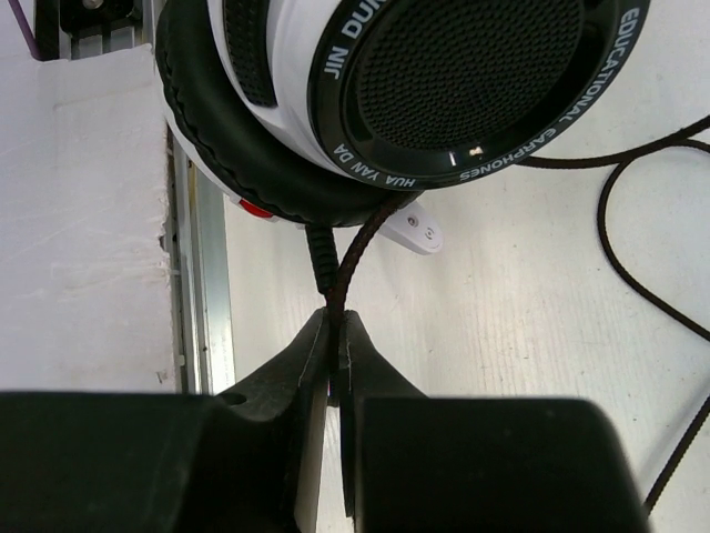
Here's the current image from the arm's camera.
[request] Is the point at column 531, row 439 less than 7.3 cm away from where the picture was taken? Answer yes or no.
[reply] Yes.
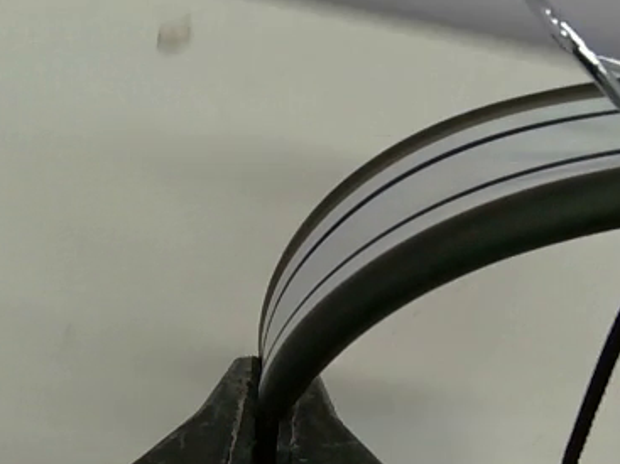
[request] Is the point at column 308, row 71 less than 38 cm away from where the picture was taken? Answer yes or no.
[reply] No.
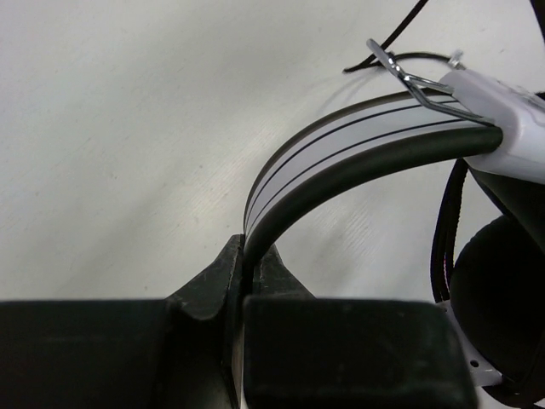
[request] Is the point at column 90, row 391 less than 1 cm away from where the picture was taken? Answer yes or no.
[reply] No.
